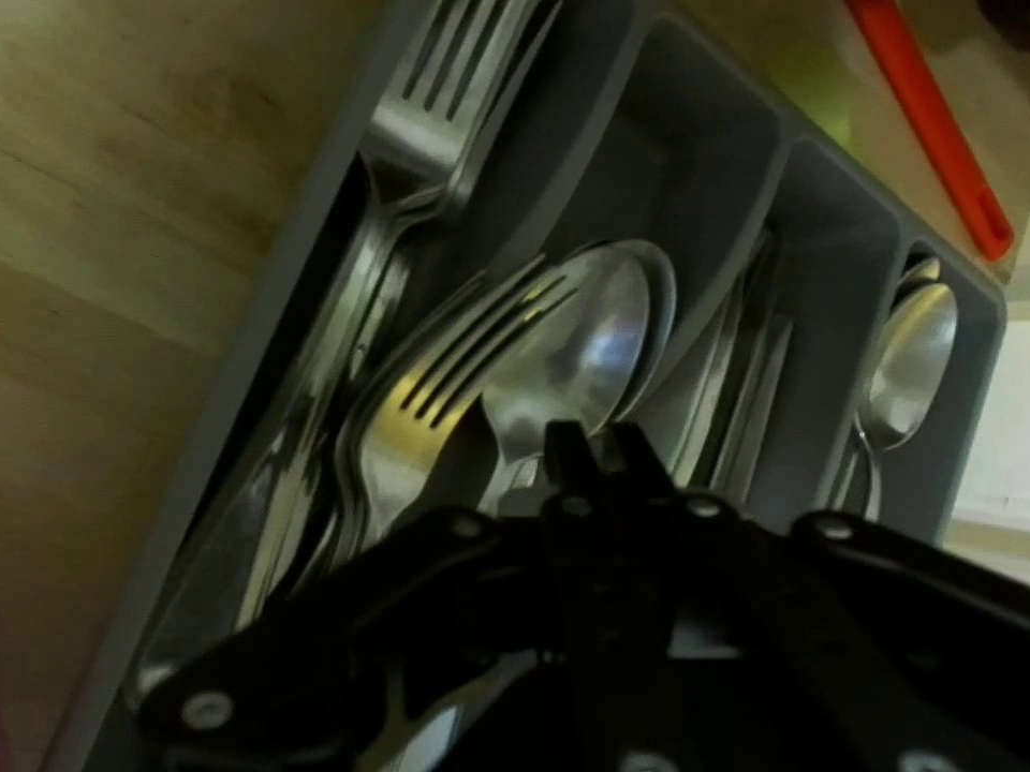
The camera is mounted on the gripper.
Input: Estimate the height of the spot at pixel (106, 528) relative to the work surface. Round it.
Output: Roughly 0 inches
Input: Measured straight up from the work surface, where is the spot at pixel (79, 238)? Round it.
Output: Roughly 0 inches
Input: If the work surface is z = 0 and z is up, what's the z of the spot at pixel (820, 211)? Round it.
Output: Roughly 1 inch
